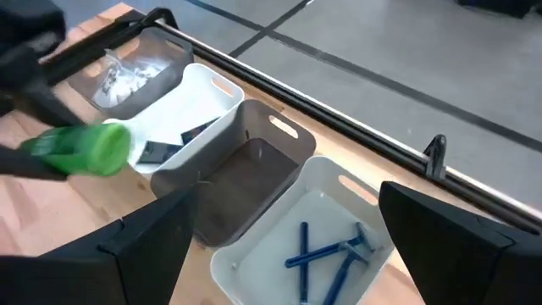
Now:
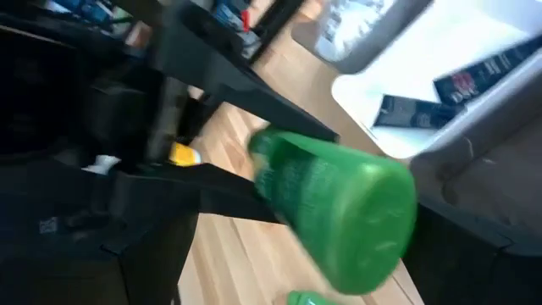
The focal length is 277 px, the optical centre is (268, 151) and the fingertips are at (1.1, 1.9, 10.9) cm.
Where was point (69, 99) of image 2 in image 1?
out of view
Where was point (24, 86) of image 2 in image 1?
out of view
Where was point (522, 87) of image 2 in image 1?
[218, 134]
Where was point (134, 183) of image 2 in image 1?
out of view
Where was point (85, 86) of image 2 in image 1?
out of view
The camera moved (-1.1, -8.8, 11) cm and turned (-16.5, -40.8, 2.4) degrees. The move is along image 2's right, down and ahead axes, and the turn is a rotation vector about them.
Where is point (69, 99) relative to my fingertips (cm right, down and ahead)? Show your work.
Same point in image 1: out of view, so can't triangulate
Estimated depth ≈ 11.5 cm
Right of the camera = (x − centre x) × depth / focal length = (69 − 268) × 11.5 / 277 = -8.3 cm
Down from the camera = (y − centre y) × depth / focal length = (99 − 151) × 11.5 / 277 = -2.2 cm
From the fingertips = (right, down, depth) − fingertips = (-8.3, -2.2, 11.5) − (1.1, 1.9, 10.9) = (-9.4, -4.1, 0.6) cm
Between the fingers? no
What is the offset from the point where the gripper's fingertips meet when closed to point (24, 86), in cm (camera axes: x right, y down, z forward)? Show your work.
Same point in image 1: out of view, so can't triangulate
Estimated depth ≈ 9.6 cm
Right of the camera = (x − centre x) × depth / focal length = (24 − 268) × 9.6 / 277 = -8.5 cm
Down from the camera = (y − centre y) × depth / focal length = (86 − 151) × 9.6 / 277 = -2.3 cm
From the fingertips = (right, down, depth) − fingertips = (-8.5, -2.3, 9.6) − (1.1, 1.9, 10.9) = (-9.6, -4.2, -1.3) cm
Between the fingers? no
